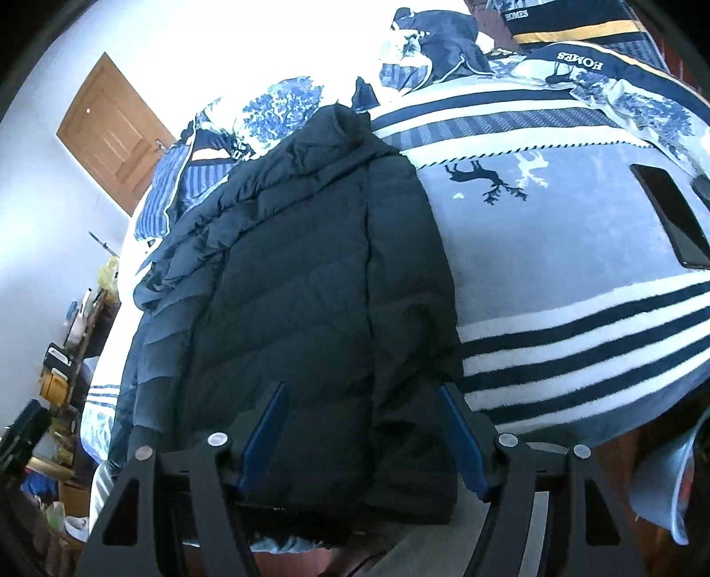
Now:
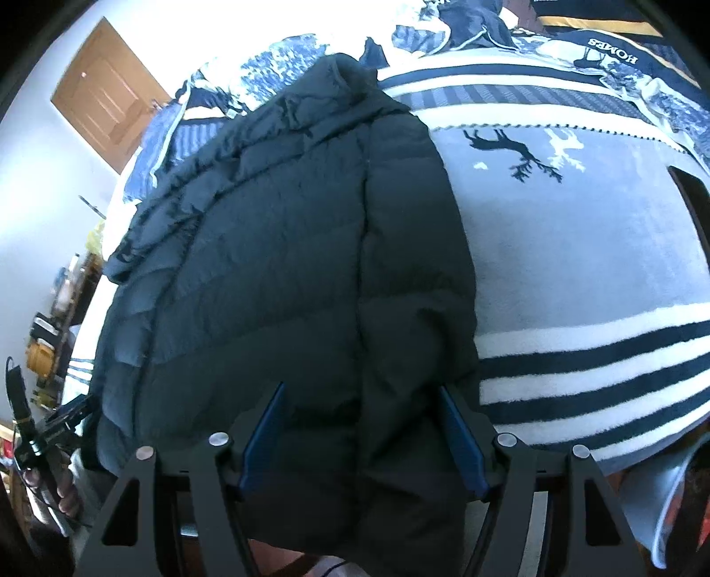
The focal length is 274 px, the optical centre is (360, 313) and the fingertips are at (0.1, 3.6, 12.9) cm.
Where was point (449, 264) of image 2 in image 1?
[434, 277]
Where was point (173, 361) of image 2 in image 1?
[212, 370]
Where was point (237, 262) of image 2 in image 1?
[266, 286]
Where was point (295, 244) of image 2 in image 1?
[314, 269]
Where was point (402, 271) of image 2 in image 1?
[398, 283]
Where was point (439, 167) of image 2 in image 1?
[424, 201]
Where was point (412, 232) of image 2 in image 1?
[404, 254]
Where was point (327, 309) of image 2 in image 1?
[343, 314]
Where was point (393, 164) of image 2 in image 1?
[388, 201]
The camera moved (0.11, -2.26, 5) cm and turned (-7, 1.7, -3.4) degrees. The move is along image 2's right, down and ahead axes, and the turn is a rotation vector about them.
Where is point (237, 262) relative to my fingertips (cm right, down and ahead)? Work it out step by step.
In image 1: (266, 286)
Lens distortion: too large to triangulate
Depth by eye ~ 20.1 cm
Right of the camera ~ -9.8 cm
Down from the camera ~ -4.1 cm
From the fingertips = (right, down, depth) - fingertips = (-9.8, -4.1, 20.1) - (0.1, 3.6, 12.9) = (-9.9, -7.7, 7.2) cm
Between the fingers? no
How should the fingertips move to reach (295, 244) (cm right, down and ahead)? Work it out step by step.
In image 1: (314, 269)
Lens distortion: too large to triangulate
Depth by eye ~ 18.7 cm
Right of the camera ~ -4.6 cm
Down from the camera ~ -5.0 cm
From the fingertips = (right, down, depth) - fingertips = (-4.6, -5.0, 18.7) - (0.1, 3.6, 12.9) = (-4.7, -8.6, 5.8) cm
Between the fingers? no
